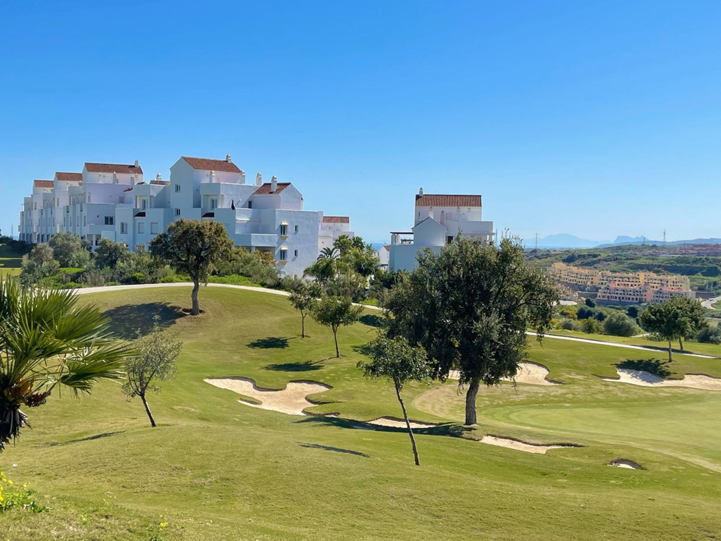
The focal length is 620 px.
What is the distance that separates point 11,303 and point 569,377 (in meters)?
44.3

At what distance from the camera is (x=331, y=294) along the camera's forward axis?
68.0 meters

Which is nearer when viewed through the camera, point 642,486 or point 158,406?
point 642,486

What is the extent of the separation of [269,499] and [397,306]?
1963 centimetres

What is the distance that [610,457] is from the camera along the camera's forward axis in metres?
26.1

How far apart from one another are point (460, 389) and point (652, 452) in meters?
16.3

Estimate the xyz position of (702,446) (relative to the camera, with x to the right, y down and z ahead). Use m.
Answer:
(16.60, 8.54, 29.97)

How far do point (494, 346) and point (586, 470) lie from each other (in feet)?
30.4

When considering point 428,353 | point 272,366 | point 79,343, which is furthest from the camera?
point 272,366

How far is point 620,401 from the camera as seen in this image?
42928 millimetres

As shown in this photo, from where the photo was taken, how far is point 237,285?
237 ft

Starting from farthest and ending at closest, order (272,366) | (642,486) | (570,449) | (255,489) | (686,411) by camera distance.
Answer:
(272,366)
(686,411)
(570,449)
(642,486)
(255,489)

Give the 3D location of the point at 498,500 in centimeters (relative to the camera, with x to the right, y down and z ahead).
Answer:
(403, 670, 1803)

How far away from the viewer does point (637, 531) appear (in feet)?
54.0

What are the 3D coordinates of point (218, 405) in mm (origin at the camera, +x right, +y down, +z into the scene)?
(-7924, 7552, 34666)

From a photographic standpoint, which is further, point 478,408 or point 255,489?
point 478,408

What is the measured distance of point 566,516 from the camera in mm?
17217

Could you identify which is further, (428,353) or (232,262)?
(232,262)

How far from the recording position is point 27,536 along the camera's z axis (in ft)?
36.3

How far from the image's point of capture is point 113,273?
240 feet

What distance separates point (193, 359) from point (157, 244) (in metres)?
16.2

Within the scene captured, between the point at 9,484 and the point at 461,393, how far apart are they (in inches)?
1327

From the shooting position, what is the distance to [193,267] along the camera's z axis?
58.1 meters
